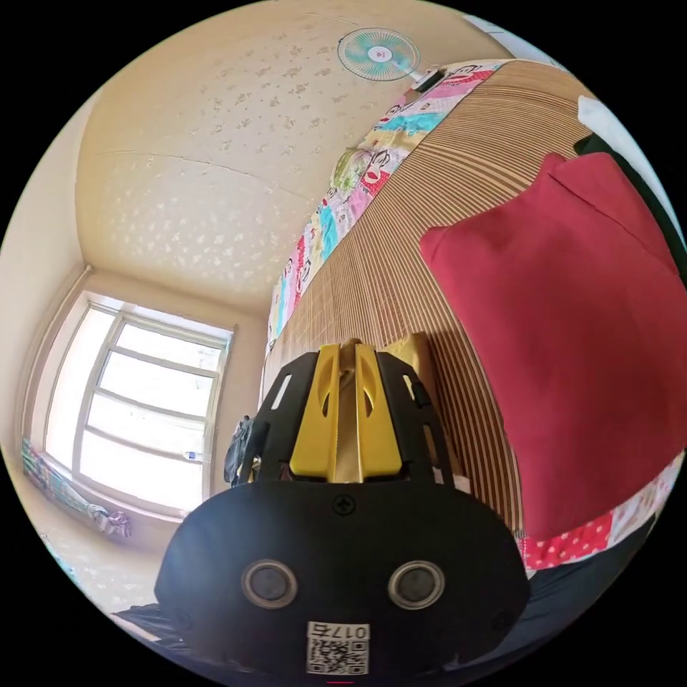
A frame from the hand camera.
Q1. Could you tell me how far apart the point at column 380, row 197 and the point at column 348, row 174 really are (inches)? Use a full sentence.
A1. Taking depth into account, the point at column 380, row 197 and the point at column 348, row 174 are 19.1 in apart.

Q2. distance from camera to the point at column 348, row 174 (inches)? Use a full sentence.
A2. Looking through the camera, the point at column 348, row 174 is about 32.3 in away.

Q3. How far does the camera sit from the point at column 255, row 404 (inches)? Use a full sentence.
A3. Along the camera's viewing axis, the point at column 255, row 404 is 71.9 in out.

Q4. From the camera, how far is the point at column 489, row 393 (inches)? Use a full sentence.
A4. The z-distance from the camera to the point at column 489, row 393 is 8.3 in.

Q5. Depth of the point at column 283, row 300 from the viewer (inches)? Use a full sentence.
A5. The depth of the point at column 283, row 300 is 57.1 in.

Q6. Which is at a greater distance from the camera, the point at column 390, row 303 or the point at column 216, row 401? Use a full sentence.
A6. Comparing the point at column 216, row 401 and the point at column 390, row 303, the more distant object is the point at column 216, row 401.

